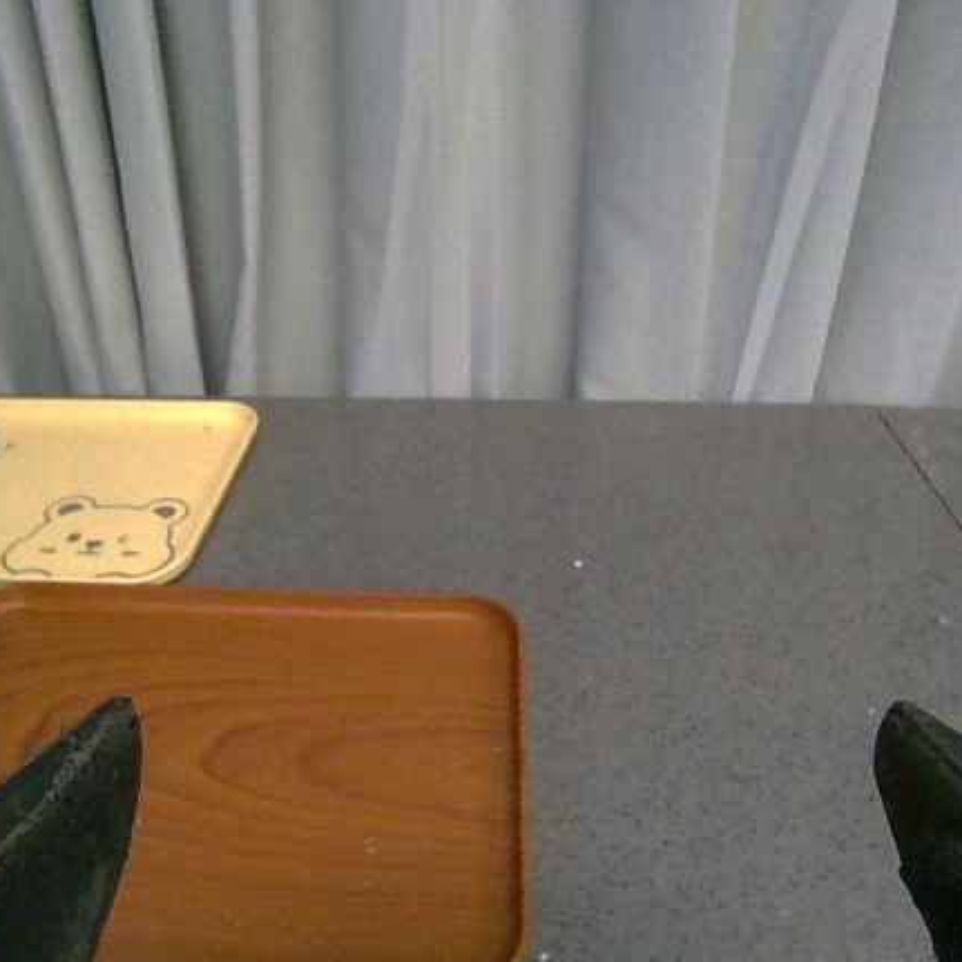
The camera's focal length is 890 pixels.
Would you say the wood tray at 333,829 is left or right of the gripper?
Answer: Left.
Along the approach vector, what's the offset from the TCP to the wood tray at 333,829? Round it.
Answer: 18 cm.
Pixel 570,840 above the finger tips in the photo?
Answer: No.
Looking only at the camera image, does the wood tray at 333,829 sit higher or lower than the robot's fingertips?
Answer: Lower.
